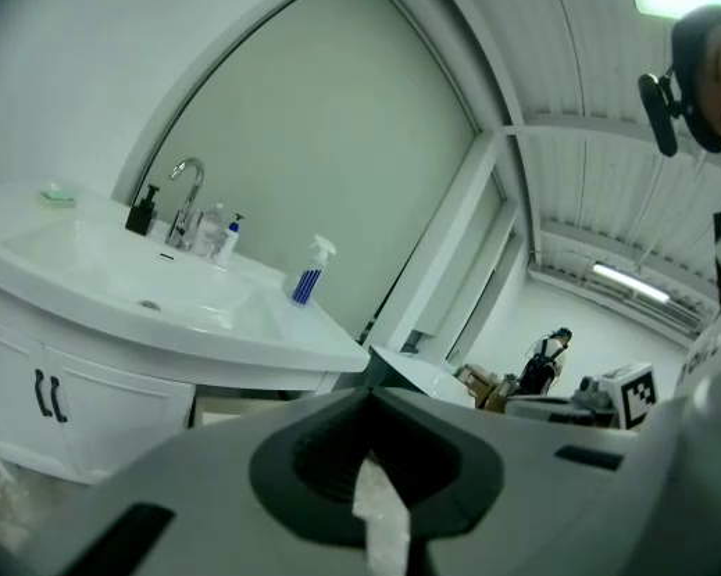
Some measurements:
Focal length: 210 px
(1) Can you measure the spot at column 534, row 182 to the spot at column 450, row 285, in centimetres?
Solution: About 143 centimeters
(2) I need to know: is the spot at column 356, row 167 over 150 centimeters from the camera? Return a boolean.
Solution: False
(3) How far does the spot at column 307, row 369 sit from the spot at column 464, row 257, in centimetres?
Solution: About 199 centimeters
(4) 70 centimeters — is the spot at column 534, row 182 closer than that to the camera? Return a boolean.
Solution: False
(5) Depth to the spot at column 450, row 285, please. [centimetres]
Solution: About 199 centimeters
